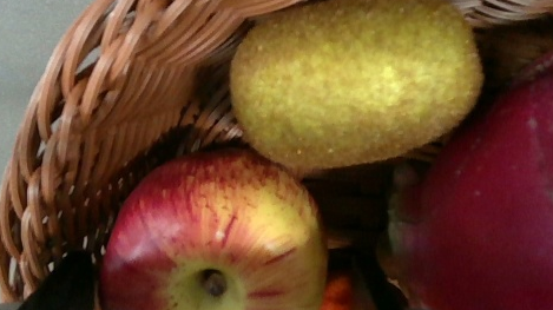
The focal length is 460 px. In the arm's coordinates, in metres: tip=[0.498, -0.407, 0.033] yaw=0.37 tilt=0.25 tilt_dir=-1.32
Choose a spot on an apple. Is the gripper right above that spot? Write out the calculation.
Apple: pixel (214, 283)
Going straight down, the gripper lands at: (222, 282)
Error right in the image ≈ 0.001 m
Error up in the image ≈ 0.024 m
Image right, in the arm's axes = (cos(yaw), sin(yaw)) = (cos(0.37), sin(0.37)) = (0.932, 0.362)
Image up, in the arm's axes = (-sin(yaw), cos(yaw)) = (-0.362, 0.932)
Move = error right * image right + error up * image up = 0.001 * (0.932, 0.362) + 0.024 * (-0.362, 0.932) = (-0.008, 0.023) m
Goal = tip + move = (0.498, -0.407) + (-0.008, 0.023) = (0.490, -0.384) m
Length of the move = sqrt((-0.008)^2 + 0.023^2) = 0.024 m
Lined up (within 0.02 m)? 0.024 >= 0.02, so no
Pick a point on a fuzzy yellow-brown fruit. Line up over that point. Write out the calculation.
Fuzzy yellow-brown fruit: pixel (354, 74)
Going straight down, the gripper lands at: (222, 282)
Error right in the image ≈ 0.037 m
Error up in the image ≈ 0.084 m
Image right, in the arm's axes = (cos(yaw), sin(yaw)) = (cos(0.37), sin(0.37)) = (0.932, 0.362)
Image up, in the arm's axes = (-sin(yaw), cos(yaw)) = (-0.362, 0.932)
Move = error right * image right + error up * image up = 0.037 * (0.932, 0.362) + 0.084 * (-0.362, 0.932) = (0.004, 0.092) m
Goal = tip + move = (0.498, -0.407) + (0.004, 0.092) = (0.502, -0.315) m
Length of the move = sqrt(0.004^2 + 0.092^2) = 0.092 m
Lined up before moving (within 0.02 m)? 0.092 >= 0.02, so no
